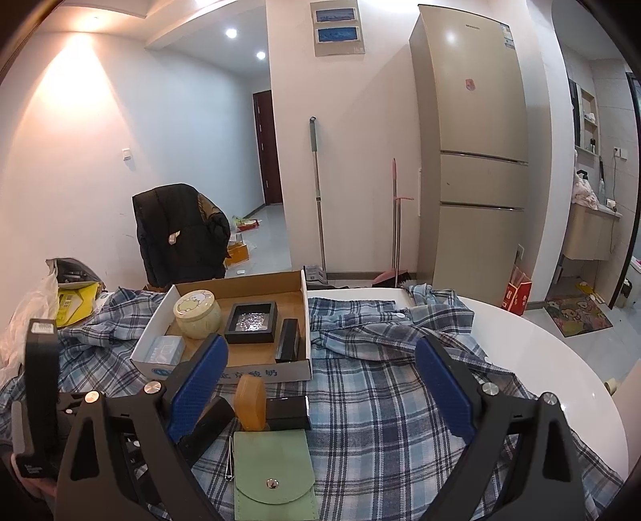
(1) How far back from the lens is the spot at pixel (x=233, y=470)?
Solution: Roughly 0.16 m.
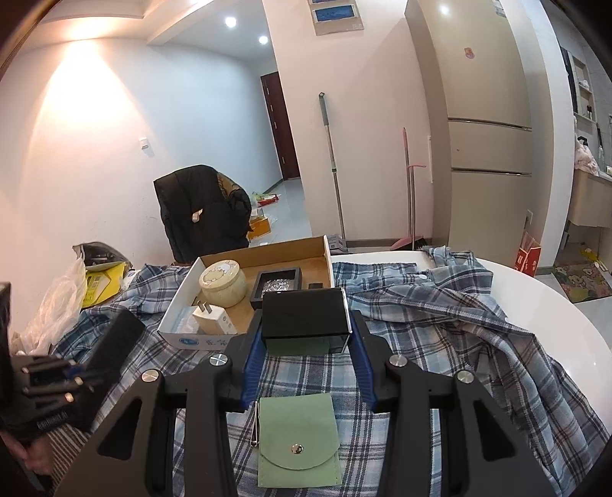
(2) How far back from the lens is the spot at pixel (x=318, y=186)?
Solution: Roughly 1.66 m.
